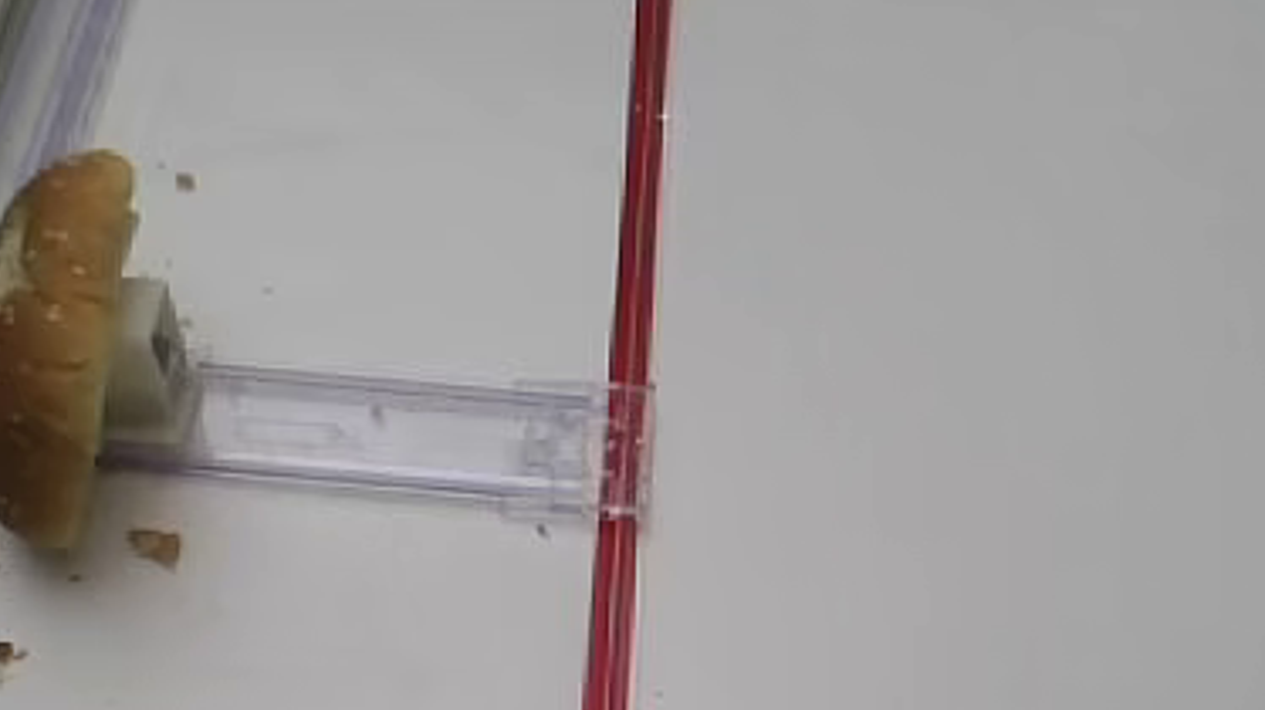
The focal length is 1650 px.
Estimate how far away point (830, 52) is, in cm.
50.7
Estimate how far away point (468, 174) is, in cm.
47.1
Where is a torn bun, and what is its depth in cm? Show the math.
Location: (49, 312)
Edges: (12, 530), (75, 156)
Size in pixels = √((75 - 12)² + (530 - 156)²) = 379 px
Real size ≈ 8.2 cm
Depth = focal length · real size / size in pixels = 1650 · 8.2 / 379 = 35.7 cm
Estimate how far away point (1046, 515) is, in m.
0.417
